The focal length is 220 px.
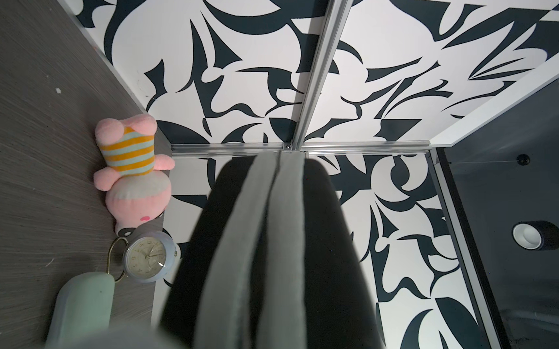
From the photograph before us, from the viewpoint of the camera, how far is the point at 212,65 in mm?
470

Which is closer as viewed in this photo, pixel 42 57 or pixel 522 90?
pixel 42 57

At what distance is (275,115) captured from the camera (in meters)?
0.656

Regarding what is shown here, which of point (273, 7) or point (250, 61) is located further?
point (250, 61)

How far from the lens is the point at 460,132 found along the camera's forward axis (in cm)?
84.7

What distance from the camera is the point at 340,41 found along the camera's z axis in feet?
1.444

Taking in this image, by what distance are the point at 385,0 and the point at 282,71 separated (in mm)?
224

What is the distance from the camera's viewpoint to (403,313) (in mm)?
683

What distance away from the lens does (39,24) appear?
10.44 inches

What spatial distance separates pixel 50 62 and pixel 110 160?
0.460ft

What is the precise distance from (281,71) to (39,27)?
39.3 centimetres

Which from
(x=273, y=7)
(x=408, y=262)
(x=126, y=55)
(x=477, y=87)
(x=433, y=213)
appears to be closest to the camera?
(x=273, y=7)

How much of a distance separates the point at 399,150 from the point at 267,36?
0.694m

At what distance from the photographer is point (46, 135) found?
0.272 meters

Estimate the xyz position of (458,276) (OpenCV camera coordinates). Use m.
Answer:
(0.589, 0.315, 0.744)

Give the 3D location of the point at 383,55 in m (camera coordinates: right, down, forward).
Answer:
(0.227, -0.245, 0.483)

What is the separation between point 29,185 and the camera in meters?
0.251

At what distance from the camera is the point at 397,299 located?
2.282 feet

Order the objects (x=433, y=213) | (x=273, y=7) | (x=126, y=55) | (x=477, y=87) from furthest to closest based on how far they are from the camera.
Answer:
(x=433, y=213) → (x=477, y=87) → (x=126, y=55) → (x=273, y=7)

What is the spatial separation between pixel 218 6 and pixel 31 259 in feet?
1.377

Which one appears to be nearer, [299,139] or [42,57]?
[42,57]

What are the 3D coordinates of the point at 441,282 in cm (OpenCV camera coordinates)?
(52.4, 32.8, 73.0)
